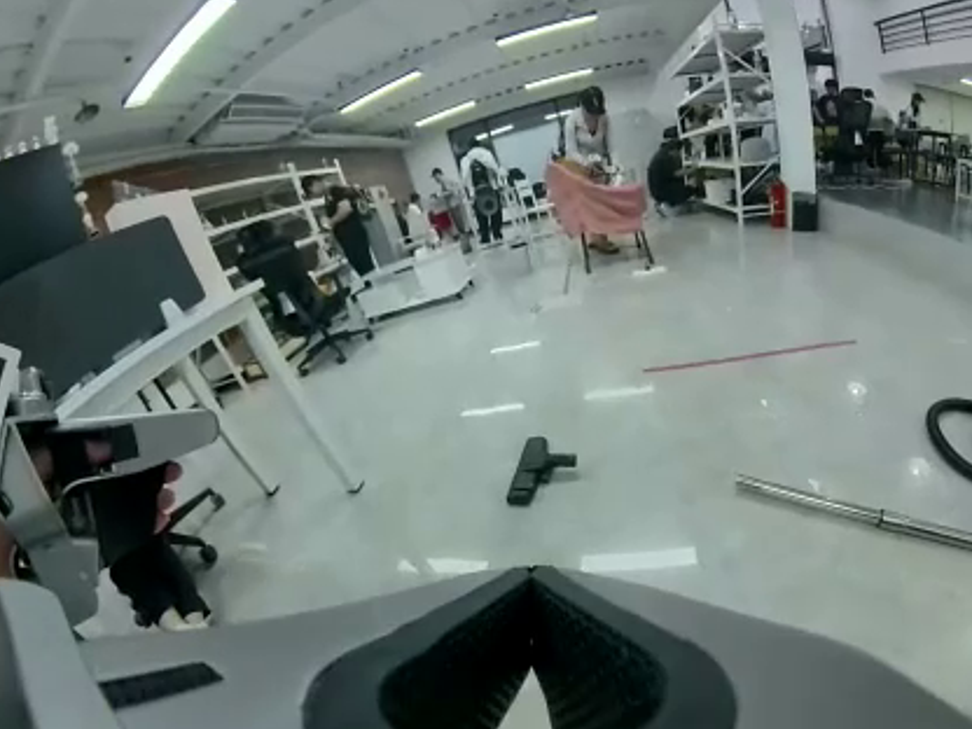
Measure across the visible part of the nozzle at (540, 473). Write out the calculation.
Physical size: about 17.4 cm
Edges: (524, 506), (551, 452)
Size in the image = sqrt((551 - 524)^2 + (506 - 452)^2) = 60 px
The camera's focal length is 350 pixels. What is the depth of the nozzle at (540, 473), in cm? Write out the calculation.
Depth = focal length * physical size / size in the image = 350 * 17.4 / 60 = 101.5 cm
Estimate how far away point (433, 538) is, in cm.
92.8
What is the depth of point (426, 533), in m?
0.946
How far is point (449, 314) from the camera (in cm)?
271.7
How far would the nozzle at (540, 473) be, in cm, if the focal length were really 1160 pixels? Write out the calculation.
Depth = focal length * physical size / size in the image = 1160 * 17.4 / 60 = 336.4 cm
